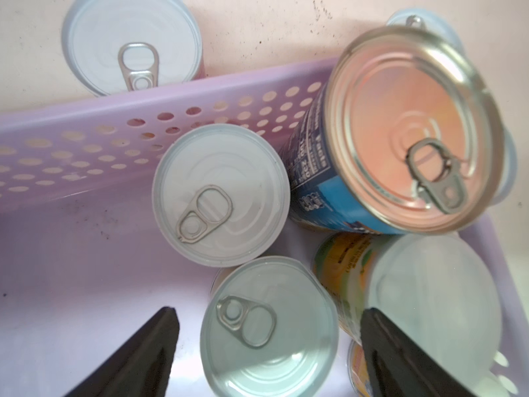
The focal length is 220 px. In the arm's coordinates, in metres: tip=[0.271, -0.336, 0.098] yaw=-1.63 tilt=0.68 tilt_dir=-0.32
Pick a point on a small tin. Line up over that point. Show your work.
Small tin: pixel (269, 330)
Spot straight below the gripper: (259, 304)
Offset right in the image ≈ 0.006 m
Offset up in the image ≈ -0.013 m
Image right, in the arm's axes = (cos(yaw), sin(yaw)) = (cos(-1.63), sin(-1.63)) = (-0.059, -0.998)
Image up, in the arm's axes = (-sin(yaw), cos(yaw)) = (0.998, -0.059)
Move = offset right · image right + offset up · image up = 0.006 · (-0.059, -0.998) + (-0.013) · (0.998, -0.059) = (-0.013, -0.005) m
Goal = tip + move = (0.271, -0.336) + (-0.013, -0.005) = (0.258, -0.341) m
Length of the move = √((-0.013)² + (-0.005)²) = 0.014 m
Lined up before moving (within 0.02 m)? 0.014 < 0.02, so yes
